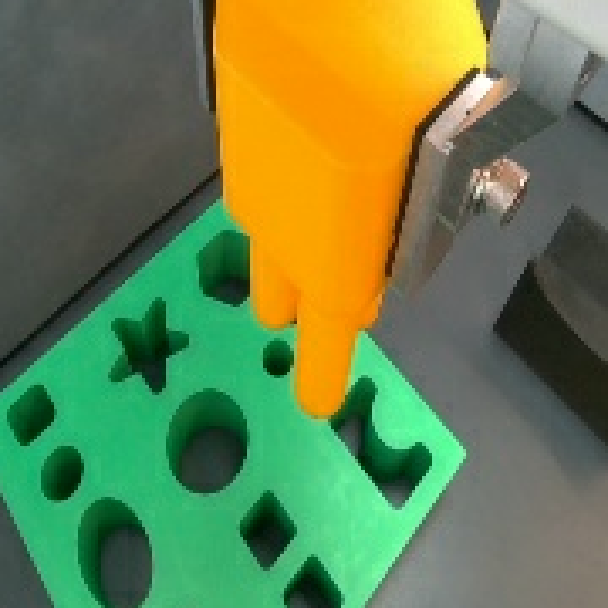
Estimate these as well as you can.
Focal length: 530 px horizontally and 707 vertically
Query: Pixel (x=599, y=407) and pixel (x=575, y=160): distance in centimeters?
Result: 21.1
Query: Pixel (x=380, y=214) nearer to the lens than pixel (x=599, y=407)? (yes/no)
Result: Yes
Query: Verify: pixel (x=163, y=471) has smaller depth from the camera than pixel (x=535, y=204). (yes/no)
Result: Yes
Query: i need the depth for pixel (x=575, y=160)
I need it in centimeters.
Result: 51.8
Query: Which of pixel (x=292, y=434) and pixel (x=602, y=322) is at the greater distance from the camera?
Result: pixel (x=602, y=322)
